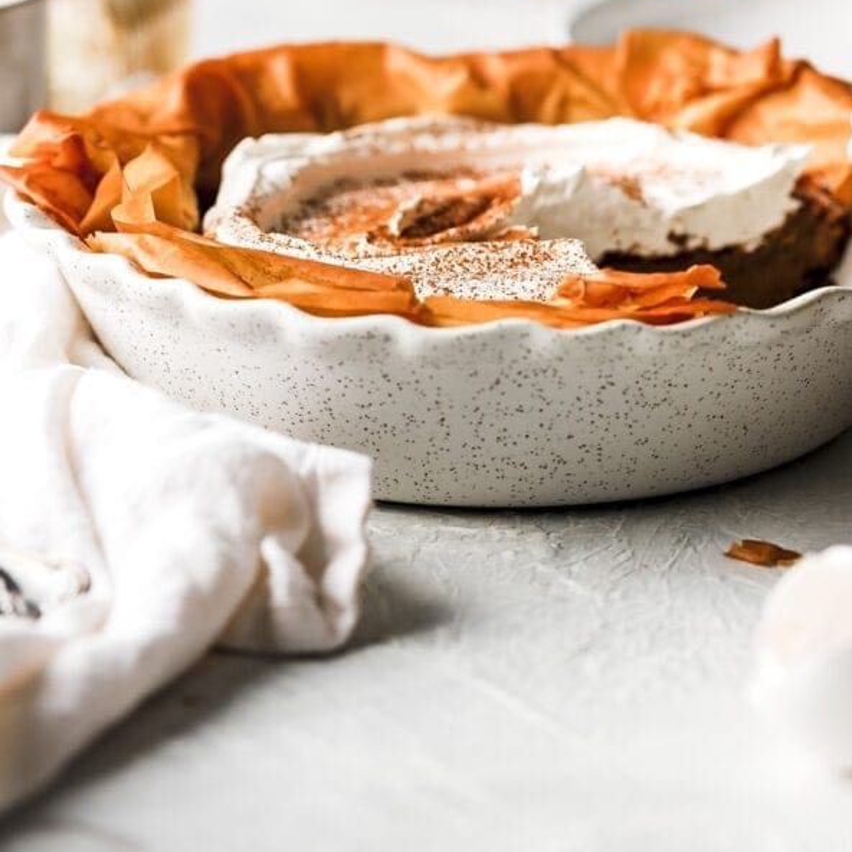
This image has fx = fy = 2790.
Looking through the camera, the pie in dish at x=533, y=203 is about 30.1 inches away.
